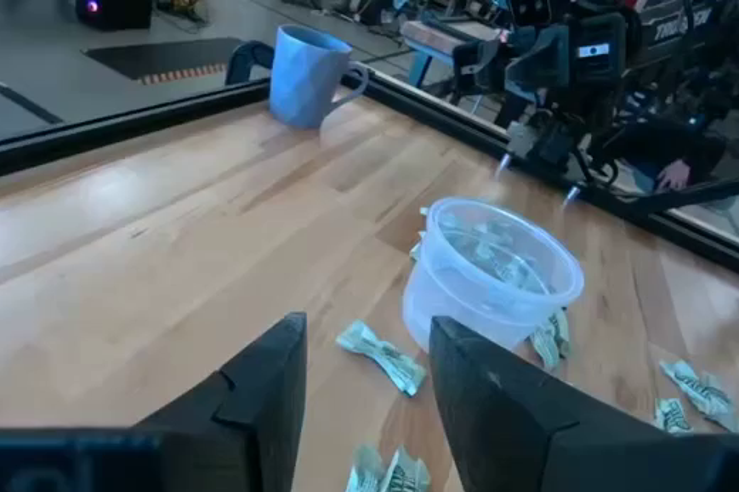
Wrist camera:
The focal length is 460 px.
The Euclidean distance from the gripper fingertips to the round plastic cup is 7.6 inches.
